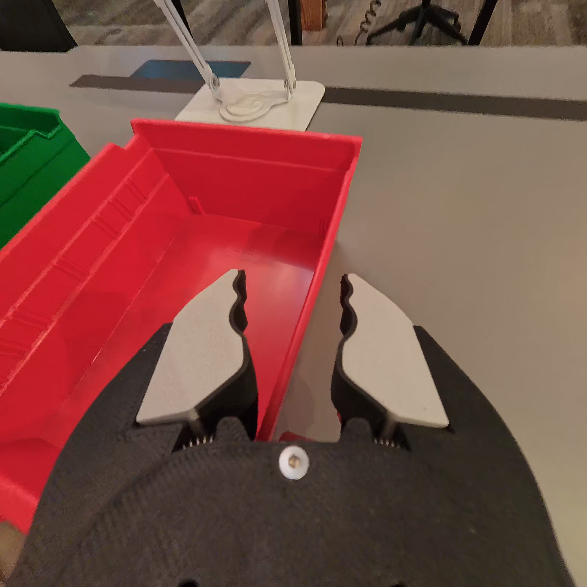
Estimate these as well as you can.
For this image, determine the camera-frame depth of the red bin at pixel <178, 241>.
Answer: About 288 mm
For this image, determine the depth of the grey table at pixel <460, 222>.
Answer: About 258 mm
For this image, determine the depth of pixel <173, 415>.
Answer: About 61 mm
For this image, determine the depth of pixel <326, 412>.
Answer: About 194 mm
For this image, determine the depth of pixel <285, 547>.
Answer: About 39 mm
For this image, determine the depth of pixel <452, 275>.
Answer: About 233 mm
